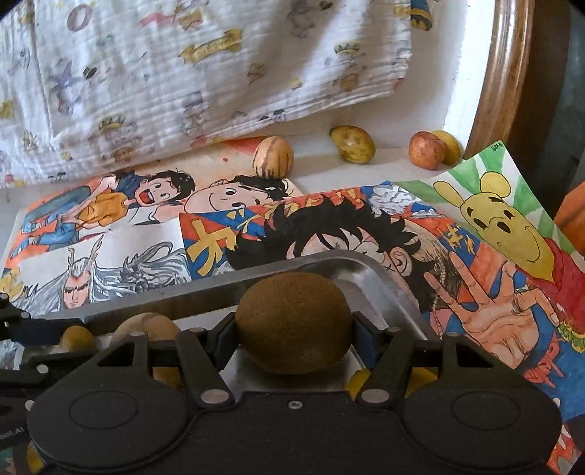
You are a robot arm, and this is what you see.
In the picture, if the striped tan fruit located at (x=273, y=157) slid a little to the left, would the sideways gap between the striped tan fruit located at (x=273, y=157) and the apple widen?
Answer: yes
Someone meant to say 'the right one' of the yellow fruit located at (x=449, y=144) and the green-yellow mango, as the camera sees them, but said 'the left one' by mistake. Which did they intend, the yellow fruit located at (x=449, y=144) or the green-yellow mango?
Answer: the yellow fruit
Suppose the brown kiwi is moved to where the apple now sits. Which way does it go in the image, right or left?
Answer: right
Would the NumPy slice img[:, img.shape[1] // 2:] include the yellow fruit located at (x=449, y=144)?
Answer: yes
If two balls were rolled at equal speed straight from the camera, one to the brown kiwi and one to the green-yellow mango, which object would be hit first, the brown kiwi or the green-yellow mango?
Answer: the brown kiwi
